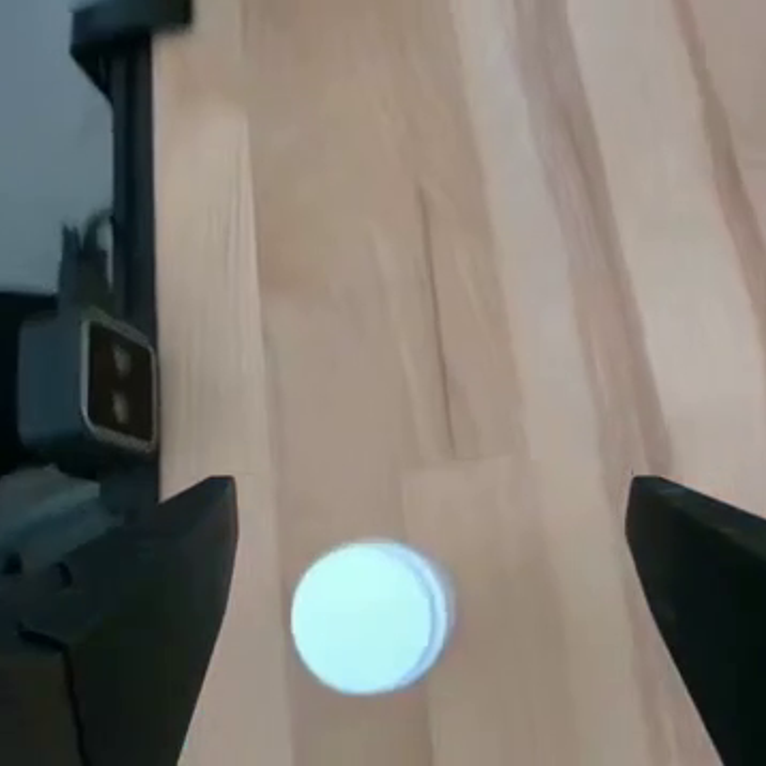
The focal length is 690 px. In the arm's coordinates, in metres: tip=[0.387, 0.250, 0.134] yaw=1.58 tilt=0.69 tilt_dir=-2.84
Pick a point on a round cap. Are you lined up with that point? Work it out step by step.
Round cap: at (371, 595)
Going straight down, the gripper lands at: (483, 549)
Error right in the picture ≈ -0.023 m
Error up in the picture ≈ -0.015 m
Picture right, in the arm's axes = (cos(yaw), sin(yaw)) = (cos(1.58), sin(1.58)) = (-0.009, 1.000)
Picture up, in the arm's axes = (-sin(yaw), cos(yaw)) = (-1.000, -0.009)
Move = error right × picture right + error up × picture up = -0.023 × (-0.009, 1.000) + (-0.015) × (-1.000, -0.009) = (0.015, -0.023) m
New position = tip + move = (0.387, 0.250) + (0.015, -0.023) = (0.402, 0.227) m
Length of the move = √(0.015² + (-0.023)²) = 0.027 m
Lined up (within 0.02 m)? 0.027 ≥ 0.02, so no
